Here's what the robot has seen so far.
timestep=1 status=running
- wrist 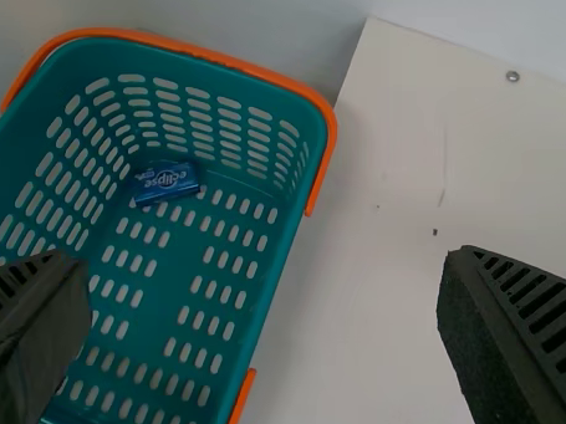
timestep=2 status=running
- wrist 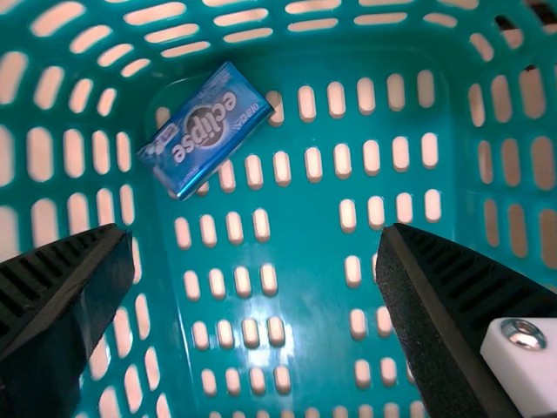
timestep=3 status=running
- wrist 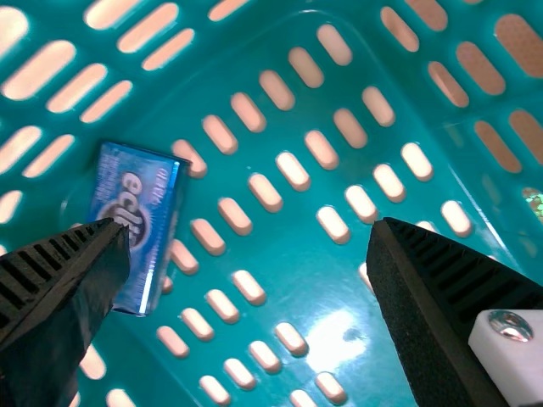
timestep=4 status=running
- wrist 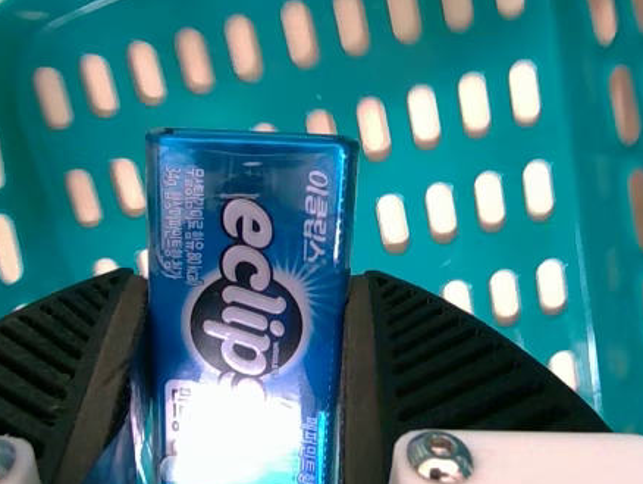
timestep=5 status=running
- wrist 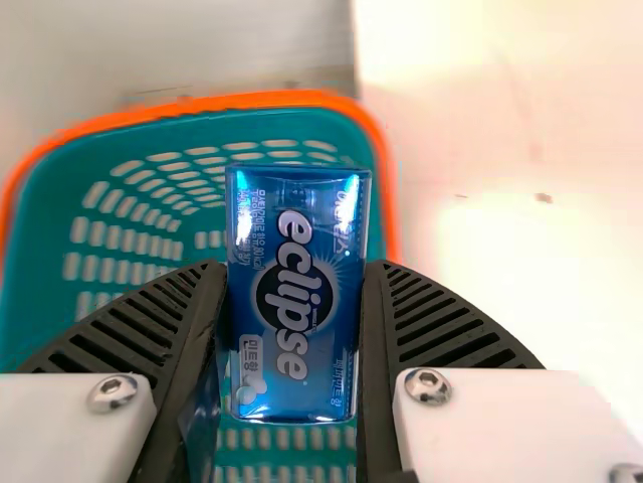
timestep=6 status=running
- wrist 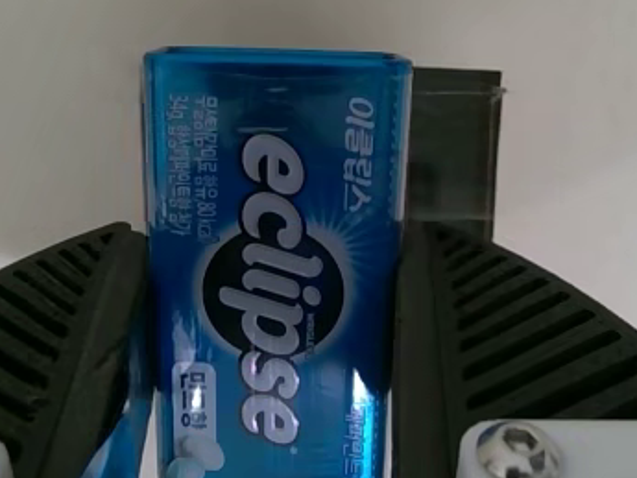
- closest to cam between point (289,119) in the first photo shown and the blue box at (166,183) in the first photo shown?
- Point (289,119) in the first photo shown, it seems.
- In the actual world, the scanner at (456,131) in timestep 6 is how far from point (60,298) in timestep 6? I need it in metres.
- Around 0.077 m, point to point.
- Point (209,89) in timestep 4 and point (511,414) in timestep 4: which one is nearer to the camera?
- Point (511,414) in timestep 4 is closer to the camera.
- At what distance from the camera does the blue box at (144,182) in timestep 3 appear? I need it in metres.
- 0.150 m from the camera.
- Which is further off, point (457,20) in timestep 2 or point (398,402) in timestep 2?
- Point (398,402) in timestep 2, I'd say.
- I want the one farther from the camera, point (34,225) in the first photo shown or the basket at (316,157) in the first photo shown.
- I think point (34,225) in the first photo shown.
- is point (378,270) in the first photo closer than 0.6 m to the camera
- Yes.
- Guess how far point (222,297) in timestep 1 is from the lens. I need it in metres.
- 0.561 m from the camera.
